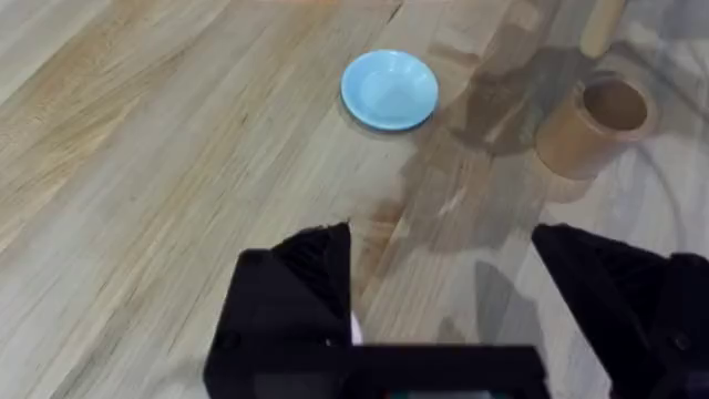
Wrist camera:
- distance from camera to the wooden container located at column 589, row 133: 273 millimetres.
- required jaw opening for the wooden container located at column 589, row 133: 54 millimetres.
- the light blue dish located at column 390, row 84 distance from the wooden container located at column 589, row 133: 154 millimetres.
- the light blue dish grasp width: 79 millimetres.
